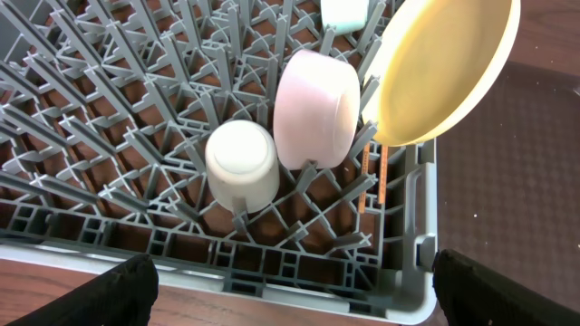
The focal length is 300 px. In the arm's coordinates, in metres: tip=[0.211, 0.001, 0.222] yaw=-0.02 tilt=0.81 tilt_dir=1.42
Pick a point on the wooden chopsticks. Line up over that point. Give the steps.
Wooden chopsticks: at (382, 181)
Going straight down, the gripper lands at: (262, 268)
Gap right in the picture ≈ 0.134 m
Gap up in the picture ≈ 0.095 m
Picture right, in the arm's axes = (cos(yaw), sin(yaw)) = (cos(-0.02), sin(-0.02)) = (1.000, -0.020)
Picture up, in the arm's axes = (-sin(yaw), cos(yaw)) = (0.020, 1.000)
Move = gap right × picture right + gap up × picture up = 0.134 × (1.000, -0.020) + 0.095 × (0.020, 1.000) = (0.136, 0.092) m
Target = tip + move = (0.211, 0.001) + (0.136, 0.092) = (0.347, 0.093) m
Length of the move = √(0.136² + 0.092²) = 0.164 m
Already lined up (within 0.02 m)? 0.164 ≥ 0.02, so no
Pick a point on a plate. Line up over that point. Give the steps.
Plate: at (445, 73)
Going straight down, the gripper lands at: (262, 268)
Gap right in the picture ≈ 0.162 m
Gap up in the picture ≈ 0.174 m
Picture right, in the arm's axes = (cos(yaw), sin(yaw)) = (cos(-0.02), sin(-0.02)) = (1.000, -0.020)
Picture up, in the arm's axes = (-sin(yaw), cos(yaw)) = (0.020, 1.000)
Move = gap right × picture right + gap up × picture up = 0.162 × (1.000, -0.020) + 0.174 × (0.020, 1.000) = (0.165, 0.171) m
Target = tip + move = (0.211, 0.001) + (0.165, 0.171) = (0.376, 0.172) m
Length of the move = √(0.165² + 0.171²) = 0.238 m
Already lined up (within 0.02 m)? 0.238 ≥ 0.02, so no
